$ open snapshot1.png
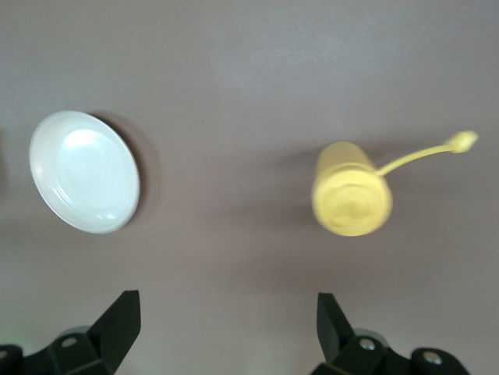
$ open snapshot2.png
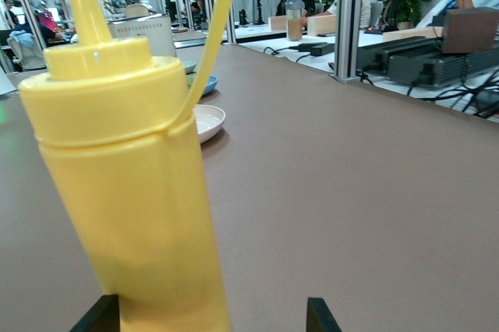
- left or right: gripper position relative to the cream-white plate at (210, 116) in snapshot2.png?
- Right
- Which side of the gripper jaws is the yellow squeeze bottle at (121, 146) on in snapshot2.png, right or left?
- Left
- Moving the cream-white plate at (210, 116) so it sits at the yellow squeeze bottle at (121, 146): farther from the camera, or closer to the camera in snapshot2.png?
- Closer
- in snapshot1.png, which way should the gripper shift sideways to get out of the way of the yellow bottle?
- Left
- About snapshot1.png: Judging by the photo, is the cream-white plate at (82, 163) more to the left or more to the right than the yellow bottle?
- Left
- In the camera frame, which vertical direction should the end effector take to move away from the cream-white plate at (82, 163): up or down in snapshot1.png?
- Down
